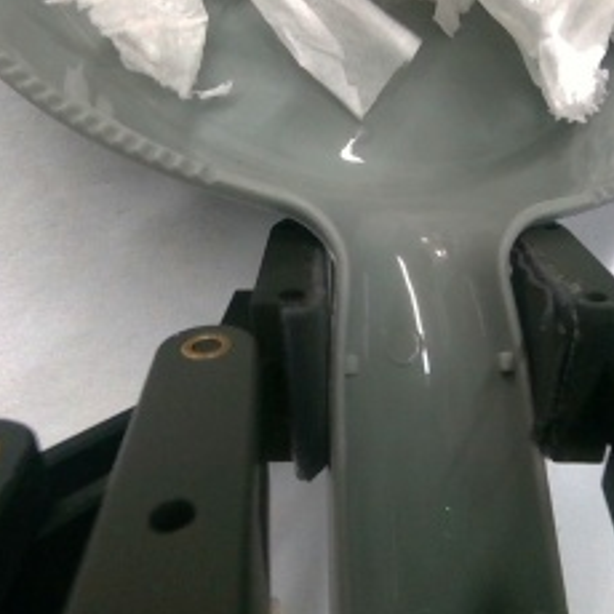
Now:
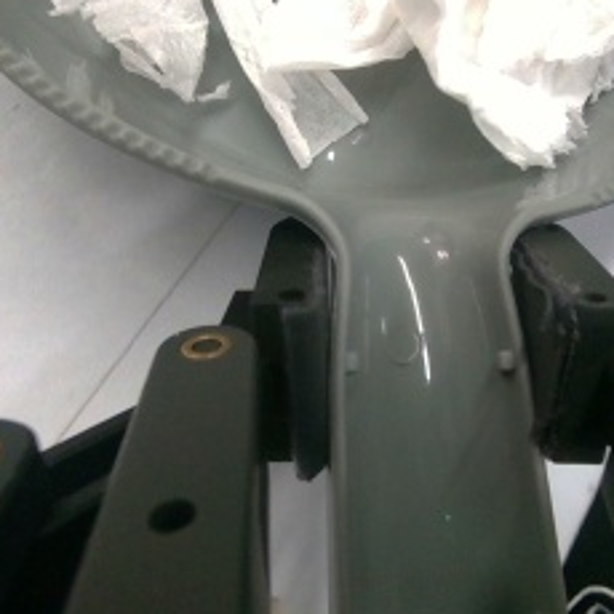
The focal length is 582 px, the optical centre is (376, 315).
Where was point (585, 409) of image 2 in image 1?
on the gripper
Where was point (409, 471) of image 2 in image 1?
moved
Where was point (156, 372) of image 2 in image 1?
on the gripper
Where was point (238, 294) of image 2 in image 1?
on the gripper
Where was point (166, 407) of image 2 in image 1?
on the gripper
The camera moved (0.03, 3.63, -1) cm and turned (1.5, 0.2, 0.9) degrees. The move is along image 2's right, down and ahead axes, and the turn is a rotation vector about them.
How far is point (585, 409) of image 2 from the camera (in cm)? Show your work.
Same point in image 1: it moves with the camera, so can't triangulate
Estimated depth ≈ 8.6 cm
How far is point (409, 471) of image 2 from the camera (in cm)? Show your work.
Same point in image 1: it moved, so can't triangulate
Estimated depth ≈ 8.8 cm
